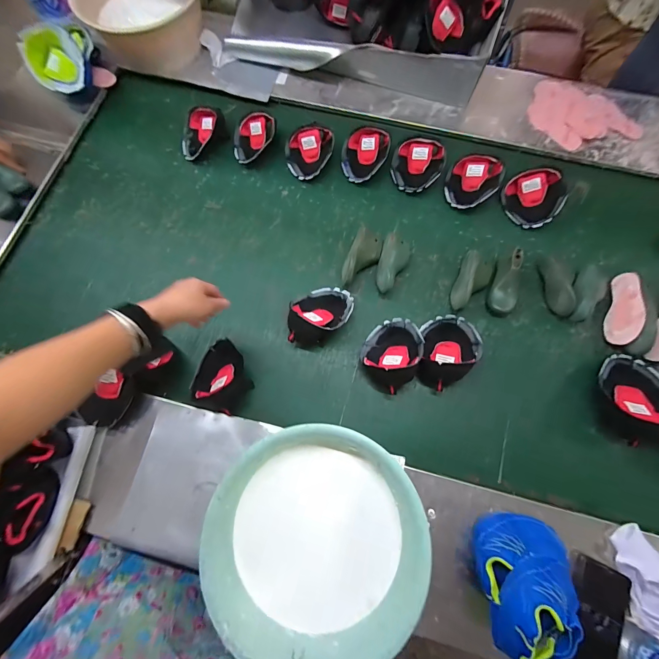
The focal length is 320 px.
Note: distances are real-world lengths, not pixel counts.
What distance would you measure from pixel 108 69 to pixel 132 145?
0.240 meters

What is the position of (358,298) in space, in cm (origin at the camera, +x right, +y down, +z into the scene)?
(6.3, -6.6, 69.7)

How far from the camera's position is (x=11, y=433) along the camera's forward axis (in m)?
0.278

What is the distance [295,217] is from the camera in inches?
29.66

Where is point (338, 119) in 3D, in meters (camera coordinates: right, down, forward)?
(0.022, -0.529, 0.817)

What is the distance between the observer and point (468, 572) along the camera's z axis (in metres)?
0.541

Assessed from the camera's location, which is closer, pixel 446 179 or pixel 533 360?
pixel 533 360

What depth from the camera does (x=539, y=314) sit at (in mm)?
685

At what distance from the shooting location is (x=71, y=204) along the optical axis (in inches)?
29.86

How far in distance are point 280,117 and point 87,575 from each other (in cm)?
100.1

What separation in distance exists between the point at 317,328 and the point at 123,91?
33.86 inches

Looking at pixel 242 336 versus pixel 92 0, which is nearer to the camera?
pixel 242 336

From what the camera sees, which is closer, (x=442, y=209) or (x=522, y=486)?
(x=522, y=486)

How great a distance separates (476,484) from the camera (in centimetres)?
60.1

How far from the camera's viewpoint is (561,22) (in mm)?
955

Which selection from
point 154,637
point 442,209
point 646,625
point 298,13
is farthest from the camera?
point 298,13

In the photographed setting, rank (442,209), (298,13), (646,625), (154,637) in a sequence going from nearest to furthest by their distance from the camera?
1. (154,637)
2. (646,625)
3. (442,209)
4. (298,13)

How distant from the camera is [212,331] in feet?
2.225

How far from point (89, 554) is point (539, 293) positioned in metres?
0.961

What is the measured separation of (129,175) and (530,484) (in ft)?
3.576

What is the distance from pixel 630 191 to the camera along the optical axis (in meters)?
0.763

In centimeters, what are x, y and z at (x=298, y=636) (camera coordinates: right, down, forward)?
(-4.2, 42.2, 44.5)

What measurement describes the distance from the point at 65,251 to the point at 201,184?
0.333m
